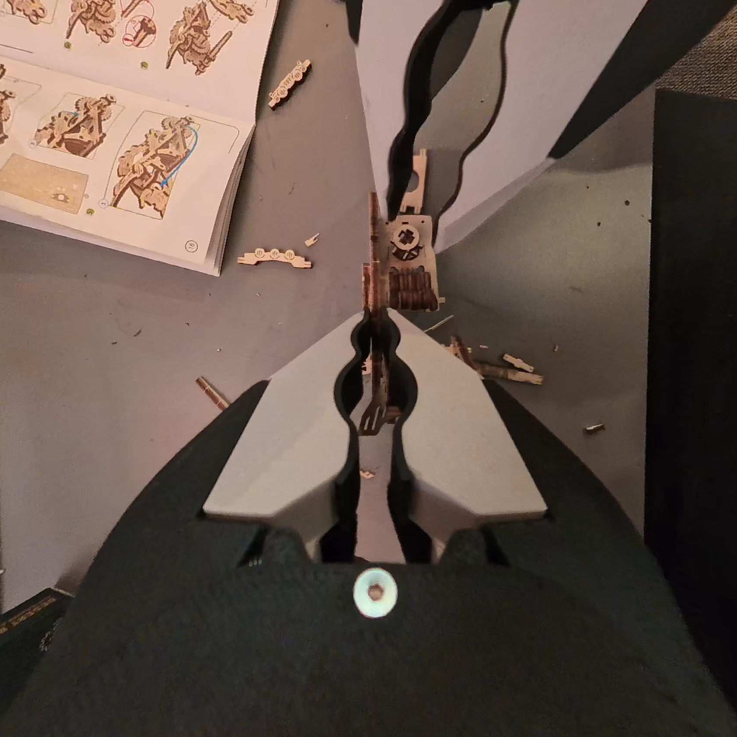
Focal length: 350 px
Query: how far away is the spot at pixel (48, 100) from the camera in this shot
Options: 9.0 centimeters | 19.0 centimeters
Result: 19.0 centimeters
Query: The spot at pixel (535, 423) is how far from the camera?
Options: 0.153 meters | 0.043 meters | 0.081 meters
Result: 0.081 meters
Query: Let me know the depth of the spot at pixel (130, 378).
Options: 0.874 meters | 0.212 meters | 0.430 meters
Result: 0.212 meters
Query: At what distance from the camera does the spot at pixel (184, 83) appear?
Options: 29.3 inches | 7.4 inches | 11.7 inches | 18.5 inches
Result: 7.4 inches
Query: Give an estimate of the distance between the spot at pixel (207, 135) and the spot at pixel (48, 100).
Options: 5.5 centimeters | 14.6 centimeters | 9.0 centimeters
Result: 9.0 centimeters
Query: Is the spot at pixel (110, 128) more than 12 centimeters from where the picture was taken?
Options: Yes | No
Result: Yes
